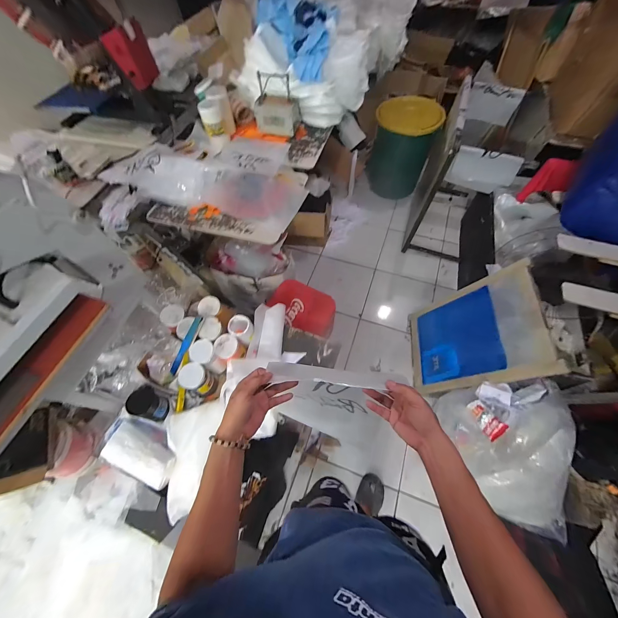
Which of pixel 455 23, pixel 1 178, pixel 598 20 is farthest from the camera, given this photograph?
pixel 455 23

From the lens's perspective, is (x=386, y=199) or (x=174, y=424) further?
(x=386, y=199)

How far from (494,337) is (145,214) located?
148.0 centimetres

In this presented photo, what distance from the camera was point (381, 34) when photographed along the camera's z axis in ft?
4.539

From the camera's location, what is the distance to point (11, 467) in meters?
0.926

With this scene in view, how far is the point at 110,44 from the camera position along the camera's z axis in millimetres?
1066

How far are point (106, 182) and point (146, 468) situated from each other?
43.75 inches

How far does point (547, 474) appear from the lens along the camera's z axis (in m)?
1.008

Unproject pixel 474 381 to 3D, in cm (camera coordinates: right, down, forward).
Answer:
(69.8, 30.7, 113.6)

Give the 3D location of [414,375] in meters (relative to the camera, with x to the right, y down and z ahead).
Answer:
(0.568, 0.354, 1.440)

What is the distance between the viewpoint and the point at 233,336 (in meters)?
1.067

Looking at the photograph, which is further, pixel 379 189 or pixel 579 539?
pixel 379 189

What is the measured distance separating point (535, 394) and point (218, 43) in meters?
2.239

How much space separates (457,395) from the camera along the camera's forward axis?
1.086 meters

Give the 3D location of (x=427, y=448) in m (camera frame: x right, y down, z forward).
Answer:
(0.197, 0.233, 0.448)

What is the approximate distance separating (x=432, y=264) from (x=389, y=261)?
0.285m

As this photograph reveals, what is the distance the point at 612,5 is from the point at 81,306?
2.034 metres

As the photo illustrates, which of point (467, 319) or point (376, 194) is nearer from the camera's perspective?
point (467, 319)

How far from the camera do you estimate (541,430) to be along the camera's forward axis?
102.7 centimetres

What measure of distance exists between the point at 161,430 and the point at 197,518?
2.422 ft

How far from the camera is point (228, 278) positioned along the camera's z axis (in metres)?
1.386

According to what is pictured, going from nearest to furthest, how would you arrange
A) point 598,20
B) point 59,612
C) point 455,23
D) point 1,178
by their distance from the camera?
point 1,178 → point 598,20 → point 59,612 → point 455,23

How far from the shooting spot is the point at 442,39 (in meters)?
1.993
